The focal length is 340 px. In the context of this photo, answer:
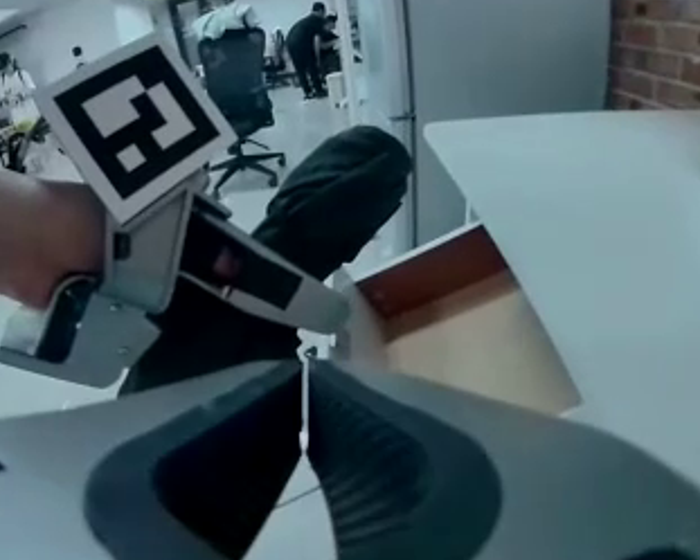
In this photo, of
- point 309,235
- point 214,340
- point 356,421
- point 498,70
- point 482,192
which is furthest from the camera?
point 498,70

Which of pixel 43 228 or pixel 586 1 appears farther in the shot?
pixel 586 1

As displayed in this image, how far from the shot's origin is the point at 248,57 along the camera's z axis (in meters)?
1.770

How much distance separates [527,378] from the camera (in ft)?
1.276

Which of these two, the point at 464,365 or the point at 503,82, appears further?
the point at 503,82

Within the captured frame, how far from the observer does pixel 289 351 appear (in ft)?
0.613

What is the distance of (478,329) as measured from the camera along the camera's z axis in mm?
474

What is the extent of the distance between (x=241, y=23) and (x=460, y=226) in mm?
1937

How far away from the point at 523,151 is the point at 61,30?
5.849 meters

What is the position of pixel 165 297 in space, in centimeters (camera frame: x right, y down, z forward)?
(-7.4, 1.0, 12.8)

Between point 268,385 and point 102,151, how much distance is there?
0.339 feet

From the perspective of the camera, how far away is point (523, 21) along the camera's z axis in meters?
0.532

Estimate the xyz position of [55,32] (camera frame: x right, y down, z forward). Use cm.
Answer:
(-417.0, -324.9, 285.1)

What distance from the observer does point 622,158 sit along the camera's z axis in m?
0.283

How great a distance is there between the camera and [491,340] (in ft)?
1.478

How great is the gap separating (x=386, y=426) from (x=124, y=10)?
5.390m

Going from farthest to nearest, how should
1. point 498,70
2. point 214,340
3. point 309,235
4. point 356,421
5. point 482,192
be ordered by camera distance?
point 498,70 > point 482,192 > point 309,235 > point 214,340 > point 356,421

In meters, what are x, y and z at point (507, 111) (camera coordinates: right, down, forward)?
(0.359, -0.352, 0.658)

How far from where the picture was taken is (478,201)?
25.9cm

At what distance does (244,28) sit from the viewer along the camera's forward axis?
5.555ft

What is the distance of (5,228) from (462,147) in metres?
0.386

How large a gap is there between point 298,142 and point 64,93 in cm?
274.5

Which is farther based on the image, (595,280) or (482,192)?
(482,192)
